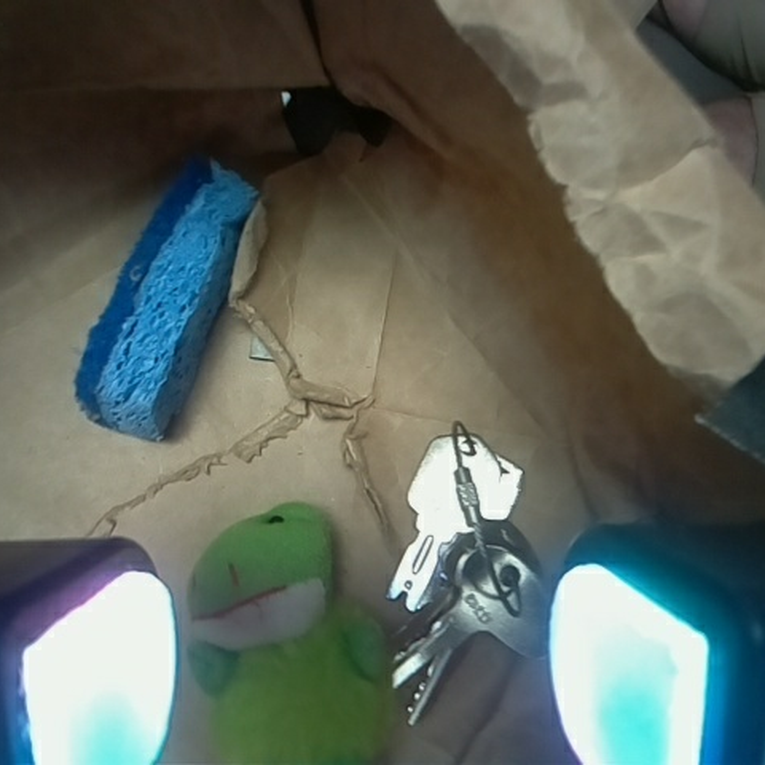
Which of these two is further from the camera: the blue sponge @ (163, 303), the silver keys @ (464, 557)?
the silver keys
Judging by the image, how wide do you think the blue sponge @ (163, 303) is? Round it.
3 cm
Give me the longest visible dimension of the blue sponge @ (163, 303). Round it.
7 cm
how far away is the green plush toy @ (284, 638) from the camera in this shot
Round it.
11 cm
